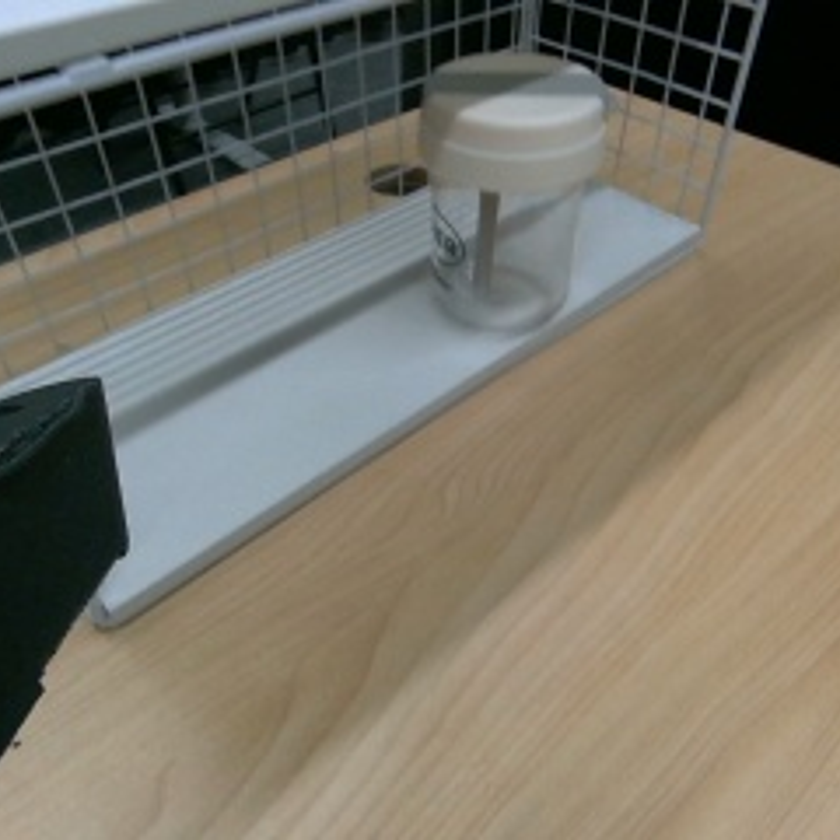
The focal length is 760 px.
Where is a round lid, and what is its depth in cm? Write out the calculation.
Pixel: (516, 103)
Endpoints: (421, 122), (603, 122)
Apparent span = 603 - 421 = 182 px
Actual span ≈ 7.6 cm
Distance from the camera = focal length · actual span / apparent span = 760 · 7.6 / 182 = 31.7 cm
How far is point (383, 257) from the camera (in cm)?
44.1
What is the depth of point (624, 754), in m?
0.256
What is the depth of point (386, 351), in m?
0.380
